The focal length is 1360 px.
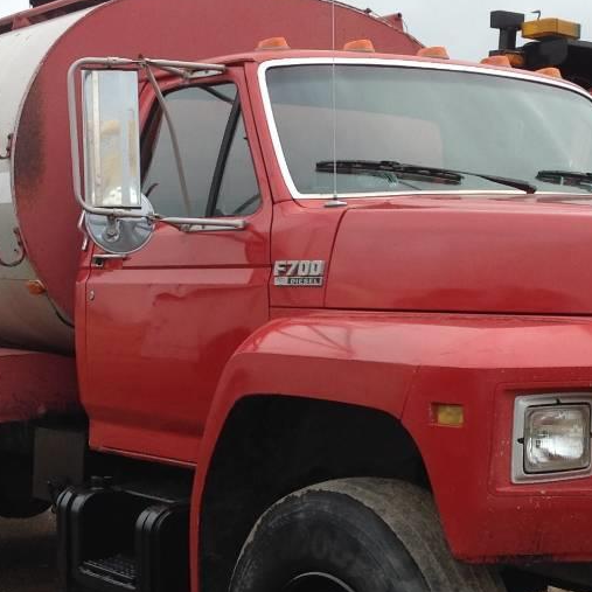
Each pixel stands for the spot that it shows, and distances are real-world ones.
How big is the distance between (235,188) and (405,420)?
1389 mm

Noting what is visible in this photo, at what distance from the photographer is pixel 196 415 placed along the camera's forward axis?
4.35 metres

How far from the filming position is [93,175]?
4020 mm

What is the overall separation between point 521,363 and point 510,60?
5561mm

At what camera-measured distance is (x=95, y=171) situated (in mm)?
4013

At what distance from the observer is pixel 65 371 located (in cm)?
561

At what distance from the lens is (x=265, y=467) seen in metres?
4.14

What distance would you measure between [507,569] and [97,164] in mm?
1654

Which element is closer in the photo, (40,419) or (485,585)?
(485,585)

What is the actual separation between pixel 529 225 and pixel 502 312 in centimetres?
23

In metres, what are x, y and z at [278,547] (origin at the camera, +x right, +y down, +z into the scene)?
(-0.05, 0.68, 3.66)

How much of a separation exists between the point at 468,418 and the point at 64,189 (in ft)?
8.51

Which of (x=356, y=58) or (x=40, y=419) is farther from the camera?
(x=40, y=419)

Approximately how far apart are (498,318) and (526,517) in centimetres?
53

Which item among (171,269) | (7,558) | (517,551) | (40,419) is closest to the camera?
(517,551)

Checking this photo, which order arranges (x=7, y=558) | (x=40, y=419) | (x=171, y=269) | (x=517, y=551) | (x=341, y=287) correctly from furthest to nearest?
(x=7, y=558)
(x=40, y=419)
(x=171, y=269)
(x=341, y=287)
(x=517, y=551)

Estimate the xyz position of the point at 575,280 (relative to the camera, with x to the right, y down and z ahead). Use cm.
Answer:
(67, -4, 329)

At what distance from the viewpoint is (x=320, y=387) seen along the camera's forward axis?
3537mm

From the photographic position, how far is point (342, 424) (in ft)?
12.7

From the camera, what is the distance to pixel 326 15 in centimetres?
591

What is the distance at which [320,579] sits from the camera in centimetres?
360

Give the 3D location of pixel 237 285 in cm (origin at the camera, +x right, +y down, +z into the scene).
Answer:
(-18, -3, 417)

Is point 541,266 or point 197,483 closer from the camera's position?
point 541,266
